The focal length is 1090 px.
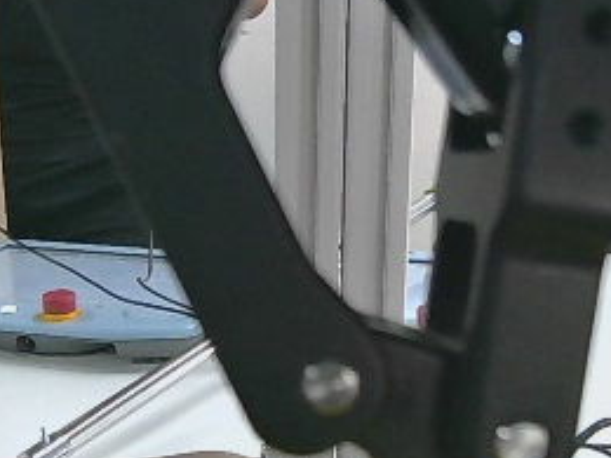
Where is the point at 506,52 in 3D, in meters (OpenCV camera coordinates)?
(0.020, -0.017, 0.106)

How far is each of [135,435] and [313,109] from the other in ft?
1.35

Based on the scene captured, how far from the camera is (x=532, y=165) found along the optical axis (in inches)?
3.99

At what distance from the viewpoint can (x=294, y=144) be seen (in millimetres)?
492

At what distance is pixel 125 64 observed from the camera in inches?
4.08

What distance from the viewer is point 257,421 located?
0.352ft

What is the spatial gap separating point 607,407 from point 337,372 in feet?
2.64

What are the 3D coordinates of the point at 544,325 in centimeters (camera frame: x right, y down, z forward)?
(2.3, 0.9, 10.5)

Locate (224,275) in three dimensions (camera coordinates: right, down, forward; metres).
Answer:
(-0.008, 0.005, 0.106)

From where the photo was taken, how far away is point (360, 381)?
10.7 cm

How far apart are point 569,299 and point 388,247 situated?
395 mm

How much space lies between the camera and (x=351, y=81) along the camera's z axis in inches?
18.95

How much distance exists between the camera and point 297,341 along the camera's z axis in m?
0.11

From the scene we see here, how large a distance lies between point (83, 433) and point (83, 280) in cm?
31.6

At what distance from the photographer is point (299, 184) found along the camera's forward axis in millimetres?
496

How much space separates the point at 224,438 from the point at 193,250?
28.65 inches

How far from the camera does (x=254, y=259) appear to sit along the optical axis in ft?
0.35

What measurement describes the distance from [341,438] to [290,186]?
391 millimetres
